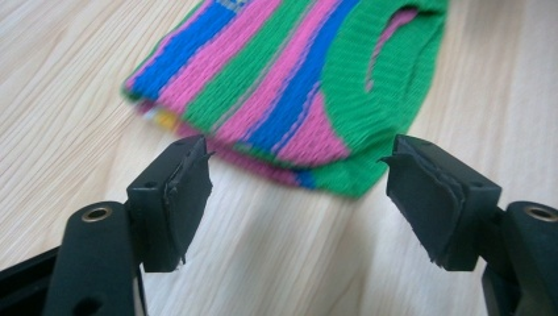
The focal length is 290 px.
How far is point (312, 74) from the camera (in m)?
0.144
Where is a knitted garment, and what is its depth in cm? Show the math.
Location: (294, 77)
Endpoints: (129, 98), (423, 98)
Span in pixels = 423 - 129 = 294 px
Physical span ≈ 15.0 cm
Depth = focal length × physical span / span in pixels = 290 × 15.0 / 294 = 14.8 cm
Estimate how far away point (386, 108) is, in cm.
13.7
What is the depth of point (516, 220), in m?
0.062
